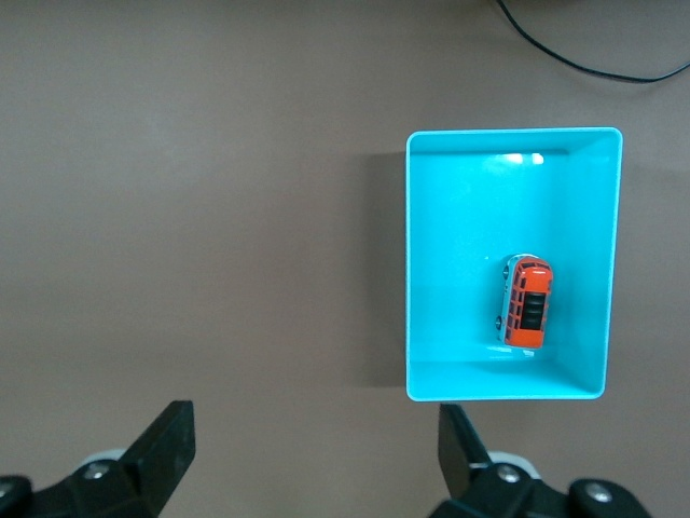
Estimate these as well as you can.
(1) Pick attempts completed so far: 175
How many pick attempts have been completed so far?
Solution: 175 pick attempts
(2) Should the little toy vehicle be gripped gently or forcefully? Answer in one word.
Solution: Gently
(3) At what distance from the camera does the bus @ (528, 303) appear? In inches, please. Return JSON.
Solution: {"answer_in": 21.2}
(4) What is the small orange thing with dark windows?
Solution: A toy bus or van
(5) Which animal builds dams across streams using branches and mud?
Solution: The beaver
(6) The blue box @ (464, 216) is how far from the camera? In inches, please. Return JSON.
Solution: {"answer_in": 22.7}
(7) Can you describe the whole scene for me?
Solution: A bright blue, open container sits on a plain grayish-brown surface with a small orange toy vehicle inside it. Two black gripper fingers reach in from the bottom edge, and a dark cable curves across the top right corner.
